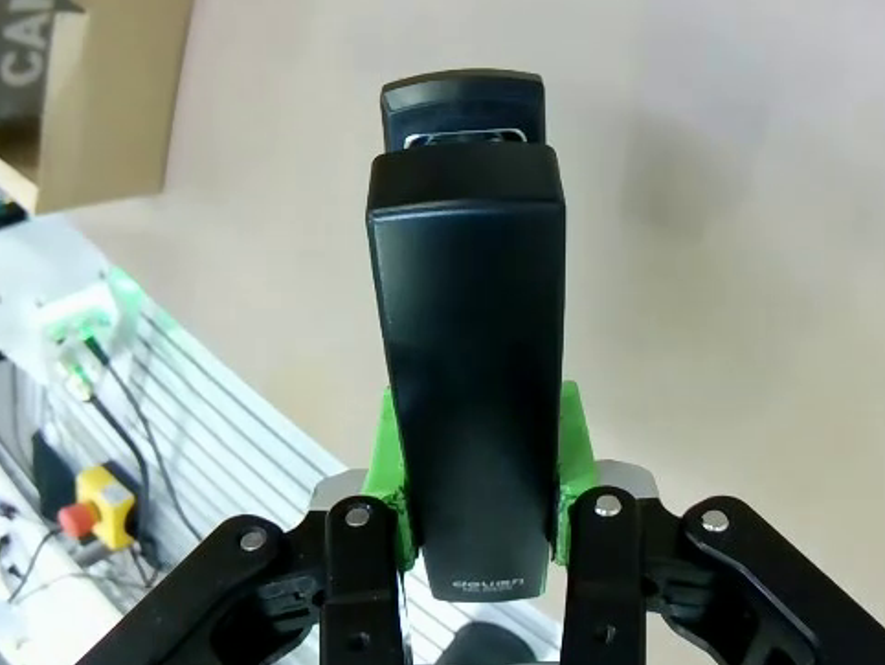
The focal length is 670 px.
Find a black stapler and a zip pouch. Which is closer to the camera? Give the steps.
Black stapler: at (465, 250), depth ≈ 9.6 cm
Zip pouch: at (33, 15), depth ≈ 33.7 cm
Compare the depths: 9.6 < 33.7
Answer: black stapler
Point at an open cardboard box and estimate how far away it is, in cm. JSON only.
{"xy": [133, 11], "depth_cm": 29.8}
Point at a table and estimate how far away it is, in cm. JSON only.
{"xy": [718, 87], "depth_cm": 22.0}
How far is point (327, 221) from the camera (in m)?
0.316
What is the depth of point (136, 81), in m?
0.322
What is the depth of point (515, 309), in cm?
10.0
